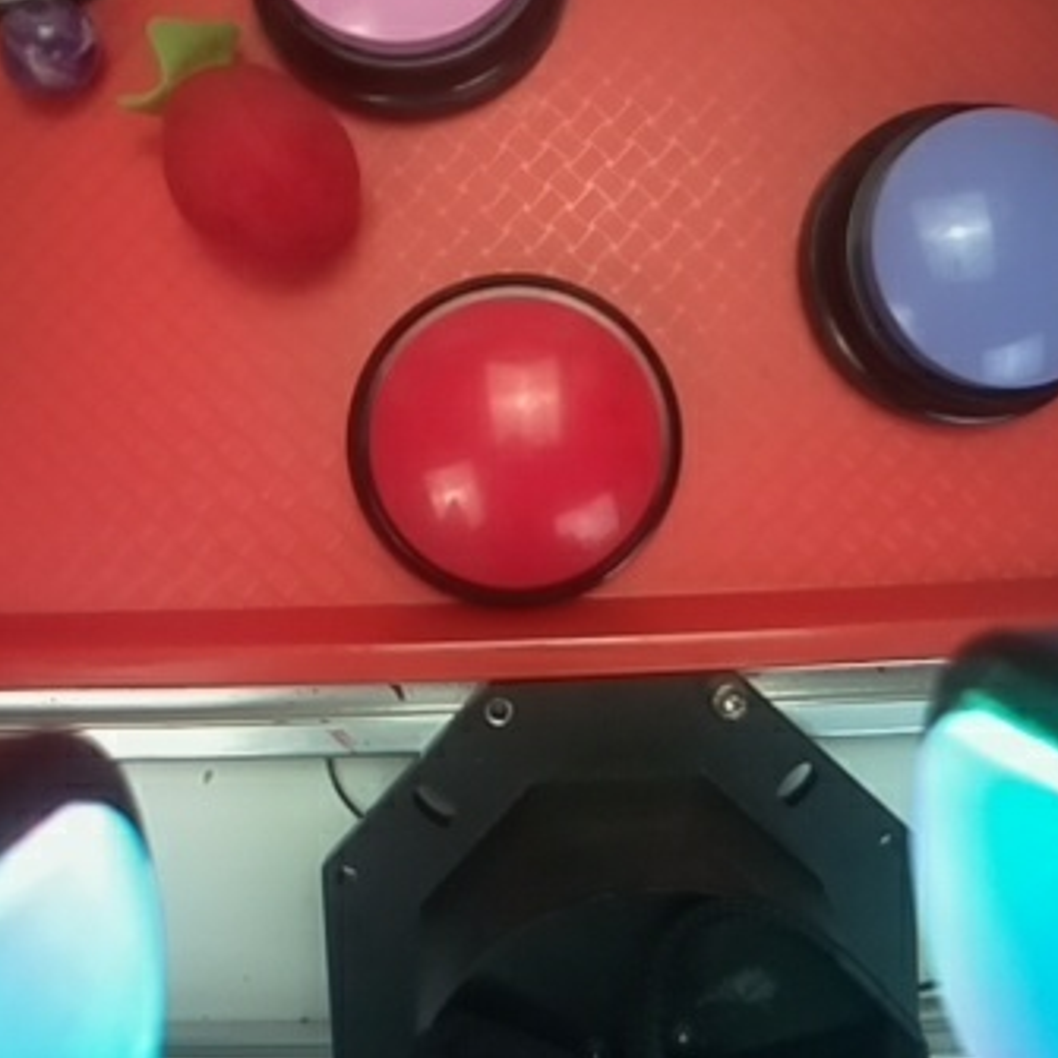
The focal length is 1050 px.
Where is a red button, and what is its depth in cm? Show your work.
Position in the image: (510, 434)
Endpoints: (389, 541), (640, 340)
Size in pixels = sqrt((640 - 389)^2 + (541 - 340)^2) = 322 px
Real size ≈ 7.8 cm
Depth = focal length * real size / size in pixels = 1050 * 7.8 / 322 = 25.4 cm
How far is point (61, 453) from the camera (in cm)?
27.8
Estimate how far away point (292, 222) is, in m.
0.247
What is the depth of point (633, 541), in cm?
25.6
